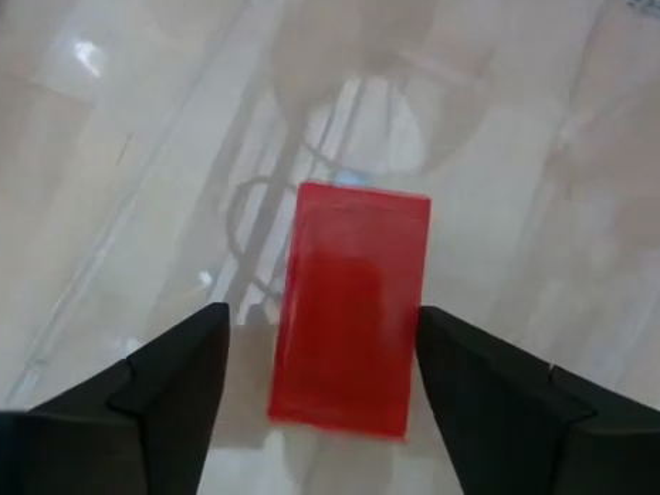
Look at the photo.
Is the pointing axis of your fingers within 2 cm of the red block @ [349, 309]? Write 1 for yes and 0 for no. 1
